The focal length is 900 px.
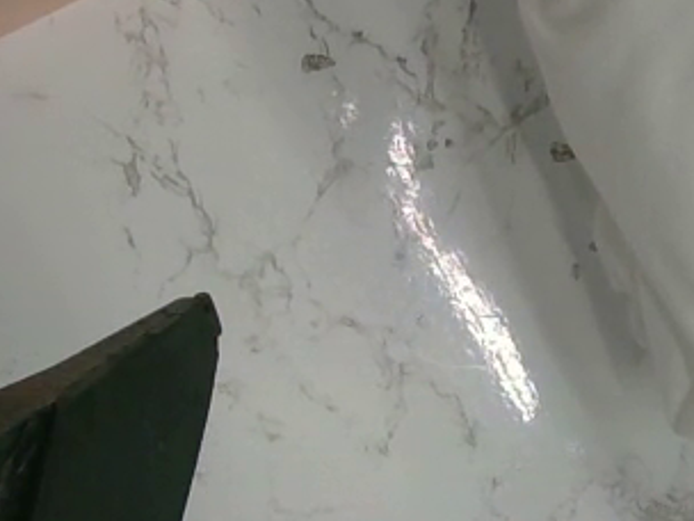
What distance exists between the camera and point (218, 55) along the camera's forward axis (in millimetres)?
292

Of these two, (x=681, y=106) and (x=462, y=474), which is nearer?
(x=681, y=106)

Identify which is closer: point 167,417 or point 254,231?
point 167,417

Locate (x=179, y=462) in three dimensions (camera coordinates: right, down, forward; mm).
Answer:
(-24, 29, 137)

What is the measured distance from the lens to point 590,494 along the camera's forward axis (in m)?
0.320

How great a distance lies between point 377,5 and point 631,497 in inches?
7.64

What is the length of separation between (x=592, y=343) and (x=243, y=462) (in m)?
0.131

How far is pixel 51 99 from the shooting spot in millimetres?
304

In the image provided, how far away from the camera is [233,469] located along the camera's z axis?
1.097 ft

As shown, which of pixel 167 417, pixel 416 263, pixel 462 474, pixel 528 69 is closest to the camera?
pixel 167 417

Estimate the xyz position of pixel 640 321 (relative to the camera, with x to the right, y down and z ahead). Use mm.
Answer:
(99, 21, 295)

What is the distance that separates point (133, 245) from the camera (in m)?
0.315

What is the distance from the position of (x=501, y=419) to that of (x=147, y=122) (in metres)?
0.157

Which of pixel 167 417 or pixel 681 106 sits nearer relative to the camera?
pixel 167 417

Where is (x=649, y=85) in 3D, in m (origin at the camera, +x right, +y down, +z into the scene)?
(0.080, -0.046, 0.226)

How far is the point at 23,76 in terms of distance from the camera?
303 mm

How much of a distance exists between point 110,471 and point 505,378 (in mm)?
215

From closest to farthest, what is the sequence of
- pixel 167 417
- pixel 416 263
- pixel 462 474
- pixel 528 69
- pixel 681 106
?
pixel 167 417 → pixel 681 106 → pixel 528 69 → pixel 416 263 → pixel 462 474

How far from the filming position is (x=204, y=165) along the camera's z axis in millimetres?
304

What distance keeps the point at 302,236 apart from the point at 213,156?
39 millimetres

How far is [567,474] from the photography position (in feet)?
1.045

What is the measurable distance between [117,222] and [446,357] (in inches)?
4.72

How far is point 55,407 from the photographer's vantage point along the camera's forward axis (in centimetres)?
10.1
